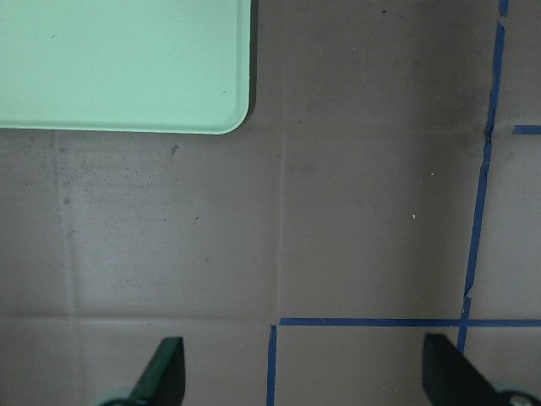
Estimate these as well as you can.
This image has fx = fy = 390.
Relative to the jaws, the side-to-side position of the pale green rectangular tray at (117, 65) is 0.178 metres left.
Measured in the wrist cam image, the pale green rectangular tray's vertical distance from the end effector's aim line is 0.177 metres up.
